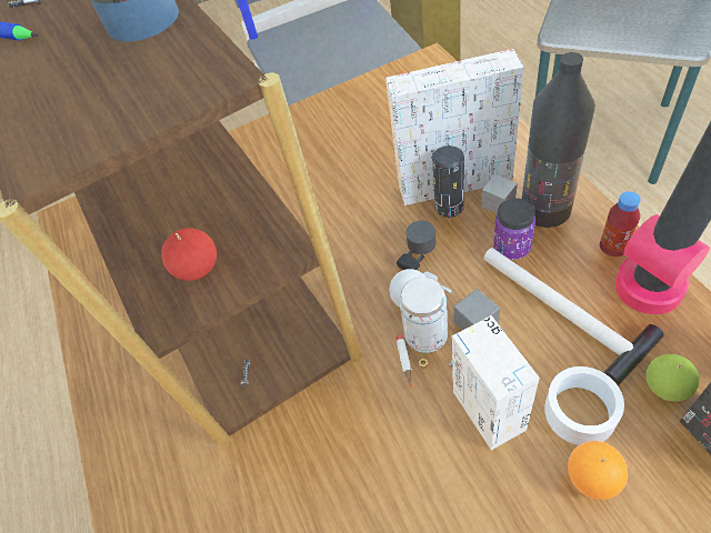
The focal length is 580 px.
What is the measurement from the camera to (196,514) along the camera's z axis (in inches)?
32.24

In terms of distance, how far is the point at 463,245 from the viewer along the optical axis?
1.025 meters

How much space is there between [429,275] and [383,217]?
6.43 inches

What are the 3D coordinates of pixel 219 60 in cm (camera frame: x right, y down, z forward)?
(-12.6, -19.0, 53.8)

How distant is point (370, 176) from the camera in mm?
1161

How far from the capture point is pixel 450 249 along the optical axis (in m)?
1.025

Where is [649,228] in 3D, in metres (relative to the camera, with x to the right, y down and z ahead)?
(0.419, -0.055, 0.827)

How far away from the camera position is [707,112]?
1.986m

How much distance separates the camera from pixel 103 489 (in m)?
0.861

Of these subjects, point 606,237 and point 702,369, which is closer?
point 702,369

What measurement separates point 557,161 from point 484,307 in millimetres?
251

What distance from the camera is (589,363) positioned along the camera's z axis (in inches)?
34.02

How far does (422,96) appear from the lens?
90.8 cm

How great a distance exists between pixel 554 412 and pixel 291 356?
402 mm

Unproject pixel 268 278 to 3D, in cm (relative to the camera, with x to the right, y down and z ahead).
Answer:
(-10.5, 1.4, 70.4)

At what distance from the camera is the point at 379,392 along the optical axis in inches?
34.89

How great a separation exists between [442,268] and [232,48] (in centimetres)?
56.8

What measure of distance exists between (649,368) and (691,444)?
0.110 metres

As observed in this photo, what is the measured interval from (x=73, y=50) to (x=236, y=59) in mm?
183
